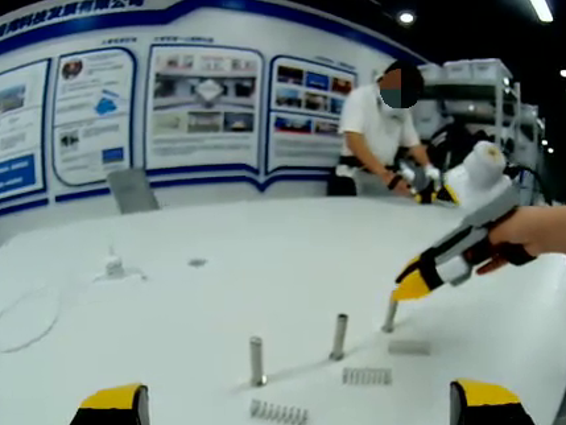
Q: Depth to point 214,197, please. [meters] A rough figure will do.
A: 2.28
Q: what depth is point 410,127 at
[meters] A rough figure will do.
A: 1.60
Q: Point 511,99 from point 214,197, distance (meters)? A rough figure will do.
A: 2.87
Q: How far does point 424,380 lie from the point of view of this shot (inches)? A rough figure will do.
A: 9
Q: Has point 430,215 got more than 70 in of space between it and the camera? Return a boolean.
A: false
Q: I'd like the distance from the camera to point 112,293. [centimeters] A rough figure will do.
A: 40
